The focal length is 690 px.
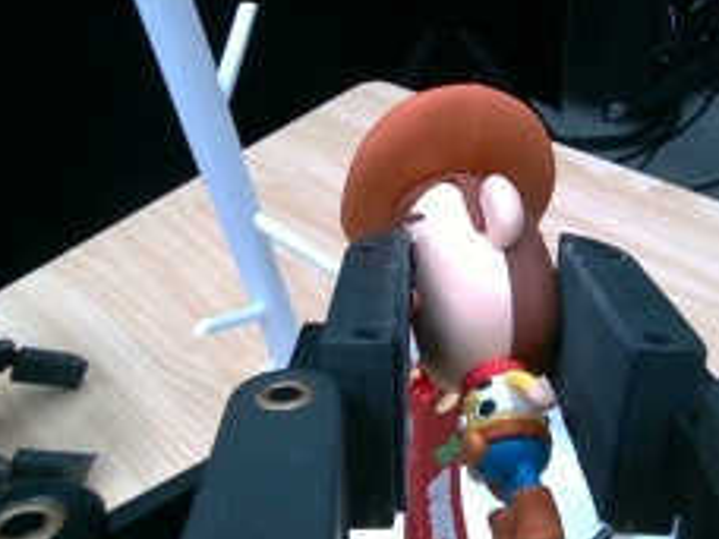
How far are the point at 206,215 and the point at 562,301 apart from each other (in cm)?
49.9

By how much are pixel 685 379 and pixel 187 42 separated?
0.784 ft

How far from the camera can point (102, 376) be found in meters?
0.46

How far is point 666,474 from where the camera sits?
74 mm

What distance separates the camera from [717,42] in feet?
5.27

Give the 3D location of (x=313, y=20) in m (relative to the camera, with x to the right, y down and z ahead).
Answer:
(-0.075, -0.430, 1.194)

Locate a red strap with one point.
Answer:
[430, 518]

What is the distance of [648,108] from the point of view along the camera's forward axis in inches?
61.39

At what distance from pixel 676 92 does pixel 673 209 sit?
1.28 meters

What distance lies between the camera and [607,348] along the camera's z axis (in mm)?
78

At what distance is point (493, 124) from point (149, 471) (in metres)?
0.34

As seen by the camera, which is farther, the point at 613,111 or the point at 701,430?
the point at 613,111

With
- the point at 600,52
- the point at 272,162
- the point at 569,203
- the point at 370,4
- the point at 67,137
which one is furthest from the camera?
the point at 600,52

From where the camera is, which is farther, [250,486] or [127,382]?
[127,382]

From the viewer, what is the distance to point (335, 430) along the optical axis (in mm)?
66

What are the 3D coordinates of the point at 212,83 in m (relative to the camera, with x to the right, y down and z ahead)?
(-0.057, -0.074, 0.278)

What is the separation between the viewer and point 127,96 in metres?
0.97

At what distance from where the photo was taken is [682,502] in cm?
7.1
